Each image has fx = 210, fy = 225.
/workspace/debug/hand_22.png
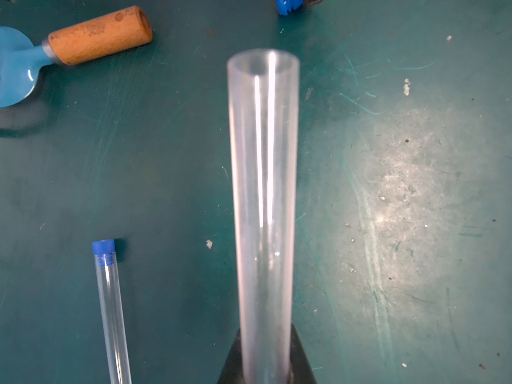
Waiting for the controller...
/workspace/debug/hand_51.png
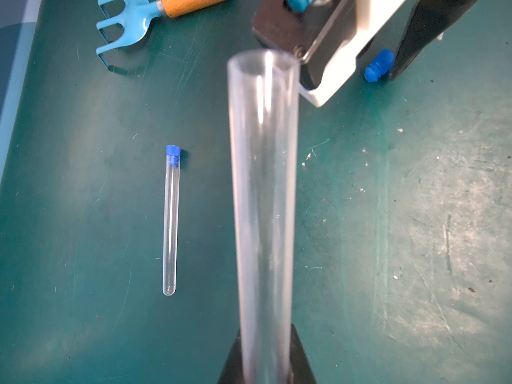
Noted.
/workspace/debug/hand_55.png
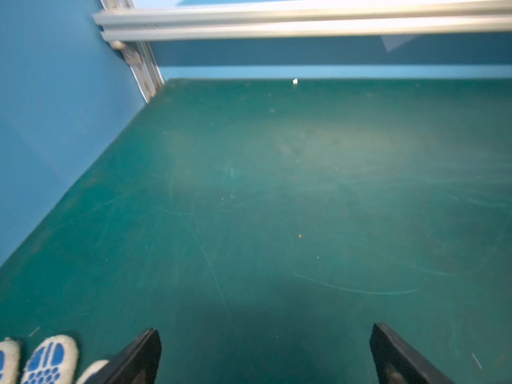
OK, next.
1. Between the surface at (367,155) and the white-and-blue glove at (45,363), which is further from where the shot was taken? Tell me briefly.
The surface at (367,155) is further.
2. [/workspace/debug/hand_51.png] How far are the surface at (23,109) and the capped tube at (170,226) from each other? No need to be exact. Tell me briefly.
Close to 35 centimeters.
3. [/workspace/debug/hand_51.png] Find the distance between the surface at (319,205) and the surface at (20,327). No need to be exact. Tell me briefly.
Just about 49 centimeters.
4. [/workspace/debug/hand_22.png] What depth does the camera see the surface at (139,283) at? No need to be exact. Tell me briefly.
Approximately 18 centimeters.
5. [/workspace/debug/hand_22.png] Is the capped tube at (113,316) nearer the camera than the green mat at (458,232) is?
no
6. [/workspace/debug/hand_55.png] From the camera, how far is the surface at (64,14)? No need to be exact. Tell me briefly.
Around 28 centimeters.
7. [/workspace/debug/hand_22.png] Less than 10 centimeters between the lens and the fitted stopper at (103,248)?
no
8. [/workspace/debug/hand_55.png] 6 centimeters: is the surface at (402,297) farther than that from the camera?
yes
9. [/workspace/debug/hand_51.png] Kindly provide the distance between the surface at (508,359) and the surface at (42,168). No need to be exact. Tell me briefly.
Straight line: 57 centimeters.
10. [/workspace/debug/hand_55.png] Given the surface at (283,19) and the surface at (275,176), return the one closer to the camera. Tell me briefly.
Going with the surface at (275,176).
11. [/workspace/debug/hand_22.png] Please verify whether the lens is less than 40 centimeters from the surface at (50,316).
yes
